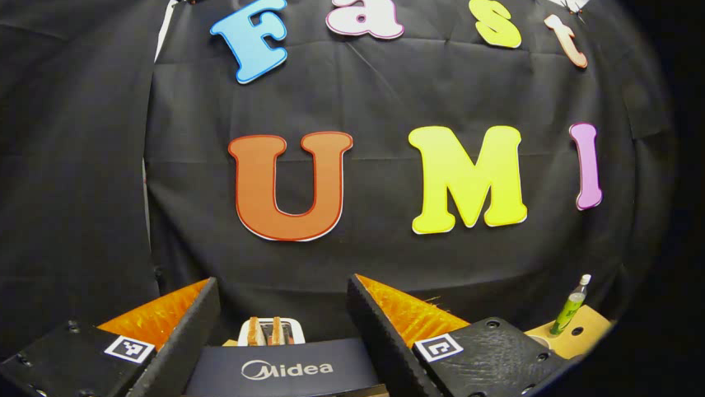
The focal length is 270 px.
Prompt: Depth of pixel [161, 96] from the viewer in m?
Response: approximately 0.564 meters

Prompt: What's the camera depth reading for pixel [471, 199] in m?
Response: approximately 0.609 meters

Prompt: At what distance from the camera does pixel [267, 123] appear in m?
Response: approximately 0.592 meters

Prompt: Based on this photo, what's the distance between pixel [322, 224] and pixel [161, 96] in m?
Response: approximately 0.634 meters

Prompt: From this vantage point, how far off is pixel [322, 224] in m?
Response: approximately 0.599 meters

